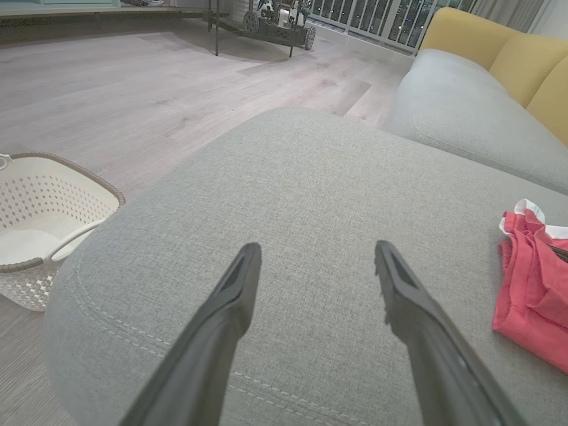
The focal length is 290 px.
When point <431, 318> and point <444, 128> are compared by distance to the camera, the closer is point <431, 318>.
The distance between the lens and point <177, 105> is 1.298 metres.
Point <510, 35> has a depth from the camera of 2.130 metres.
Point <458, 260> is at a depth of 0.251 metres.
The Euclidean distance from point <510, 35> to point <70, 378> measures 3.162 metres.
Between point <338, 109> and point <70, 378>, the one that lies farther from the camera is point <338, 109>.
